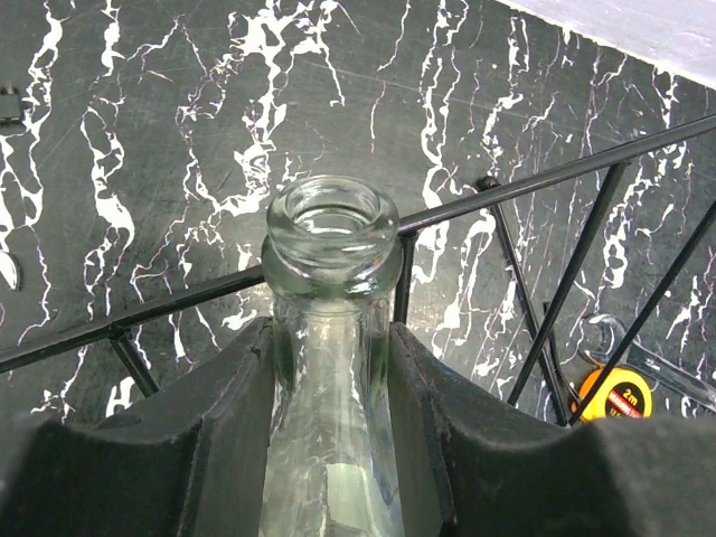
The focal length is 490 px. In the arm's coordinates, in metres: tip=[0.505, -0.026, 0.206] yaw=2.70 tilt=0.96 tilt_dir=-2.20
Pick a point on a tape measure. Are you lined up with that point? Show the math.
Tape measure: at (621, 399)
Spot straight below the gripper: (330, 330)
Error right in the picture ≈ 0.280 m
Error up in the picture ≈ -0.068 m
Picture right, in the arm's axes = (cos(yaw), sin(yaw)) = (cos(2.70), sin(2.70)) = (-0.904, 0.427)
Picture up, in the arm's axes = (-sin(yaw), cos(yaw)) = (-0.427, -0.904)
Move = error right · picture right + error up · picture up = 0.280 · (-0.904, 0.427) + (-0.068) · (-0.427, -0.904) = (-0.224, 0.181) m
Goal = tip + move = (0.505, -0.026) + (-0.224, 0.181) = (0.281, 0.155) m
Distance to move = √((-0.224)² + 0.181²) = 0.288 m
Lined up (within 0.02 m)? 0.288 ≥ 0.02, so no
